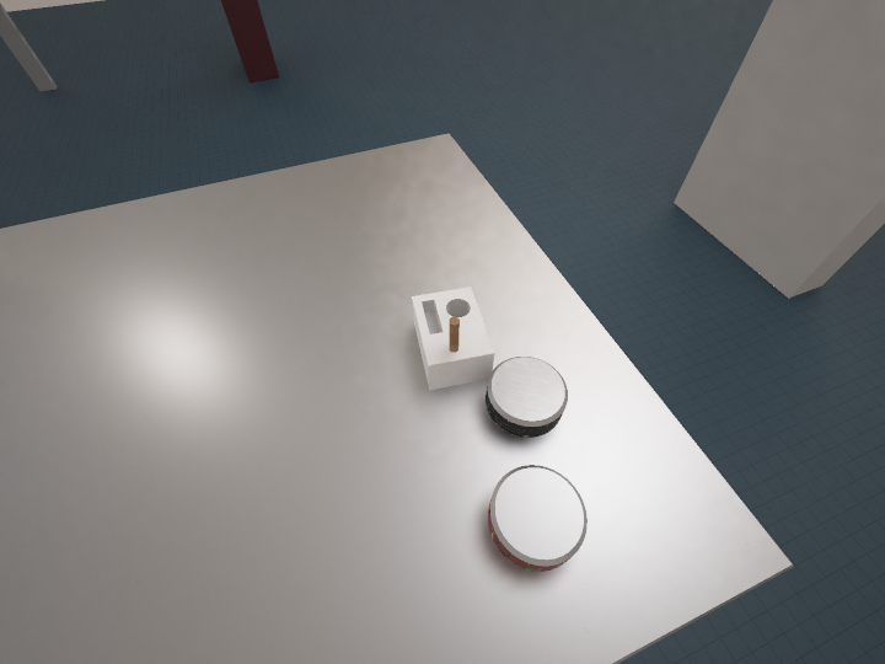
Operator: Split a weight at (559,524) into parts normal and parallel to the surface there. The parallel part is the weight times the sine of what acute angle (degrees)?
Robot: 0 degrees
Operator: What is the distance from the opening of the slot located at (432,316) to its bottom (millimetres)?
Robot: 19mm
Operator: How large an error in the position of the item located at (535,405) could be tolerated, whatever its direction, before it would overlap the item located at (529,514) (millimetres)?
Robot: 39mm
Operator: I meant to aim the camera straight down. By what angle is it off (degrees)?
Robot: 38 degrees
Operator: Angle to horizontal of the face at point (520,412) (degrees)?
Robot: 2 degrees
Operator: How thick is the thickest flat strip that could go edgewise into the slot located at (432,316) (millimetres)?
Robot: 15mm
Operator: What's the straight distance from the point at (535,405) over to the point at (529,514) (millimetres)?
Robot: 108mm
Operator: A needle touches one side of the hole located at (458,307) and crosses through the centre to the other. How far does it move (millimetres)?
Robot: 29mm
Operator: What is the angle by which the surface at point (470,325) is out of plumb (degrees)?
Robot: 90 degrees
